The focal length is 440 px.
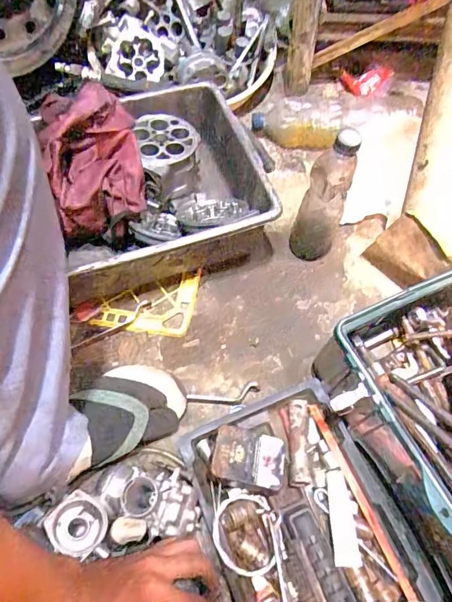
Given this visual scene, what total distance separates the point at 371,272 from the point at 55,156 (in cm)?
51.2

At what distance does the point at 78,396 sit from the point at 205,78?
0.604m

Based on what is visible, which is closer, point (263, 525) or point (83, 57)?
point (263, 525)

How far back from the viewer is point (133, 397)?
578mm

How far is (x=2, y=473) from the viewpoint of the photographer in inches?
17.06

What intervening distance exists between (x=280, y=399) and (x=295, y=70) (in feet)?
2.278

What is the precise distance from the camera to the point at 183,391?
612 millimetres

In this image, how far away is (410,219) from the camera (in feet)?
2.087

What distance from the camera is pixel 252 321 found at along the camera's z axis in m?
0.691

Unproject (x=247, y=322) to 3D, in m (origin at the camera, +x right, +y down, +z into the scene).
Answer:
(0.034, 0.034, 0.689)

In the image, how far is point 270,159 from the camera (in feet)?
2.703

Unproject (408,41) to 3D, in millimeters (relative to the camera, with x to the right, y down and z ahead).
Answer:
(367, -522, 878)

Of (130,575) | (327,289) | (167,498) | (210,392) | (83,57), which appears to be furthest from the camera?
(83,57)

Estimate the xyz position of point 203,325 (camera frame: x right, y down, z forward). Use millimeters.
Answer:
(-35, 37, 678)

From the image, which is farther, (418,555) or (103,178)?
(103,178)

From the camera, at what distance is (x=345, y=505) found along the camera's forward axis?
1.768ft

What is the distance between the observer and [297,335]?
68.8 centimetres

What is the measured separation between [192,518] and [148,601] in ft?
0.392

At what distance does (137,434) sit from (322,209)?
405 mm

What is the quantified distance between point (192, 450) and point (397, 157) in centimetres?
59.7

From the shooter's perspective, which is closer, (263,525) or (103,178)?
(263,525)

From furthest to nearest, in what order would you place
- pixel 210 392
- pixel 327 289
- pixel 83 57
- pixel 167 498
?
pixel 83 57 > pixel 327 289 > pixel 210 392 > pixel 167 498

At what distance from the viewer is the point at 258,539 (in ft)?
1.766
